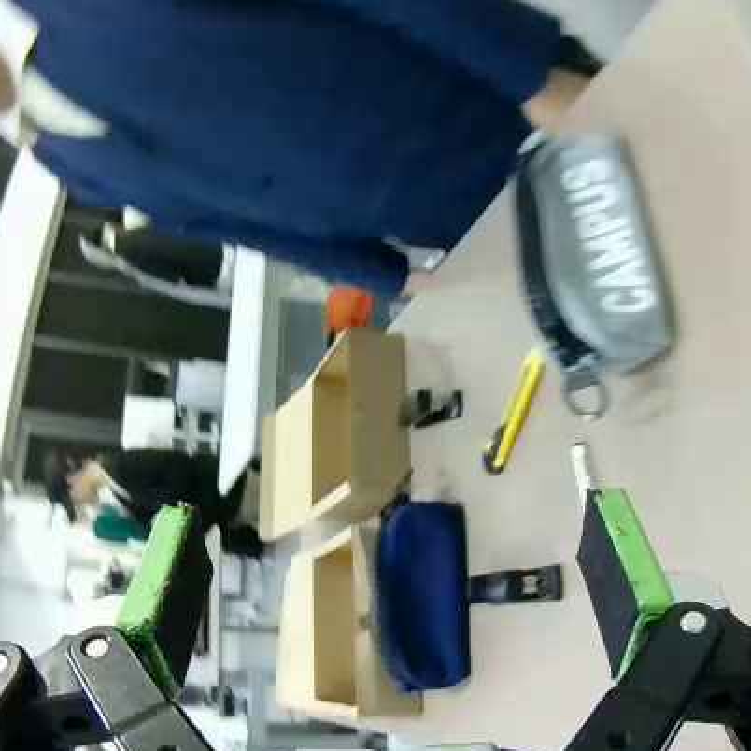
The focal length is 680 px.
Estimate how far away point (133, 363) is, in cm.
567.8
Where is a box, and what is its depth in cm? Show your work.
Pixel: (327, 443)
Opposite edges: (335, 344), (335, 522)
Apparent span = 522 - 344 = 178 px
Actual span ~ 26.7 cm
Distance from the camera = focal length * actual span / apparent span = 680 * 26.7 / 178 = 102.0 cm
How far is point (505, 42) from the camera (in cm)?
64.4
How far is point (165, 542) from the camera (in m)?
0.125
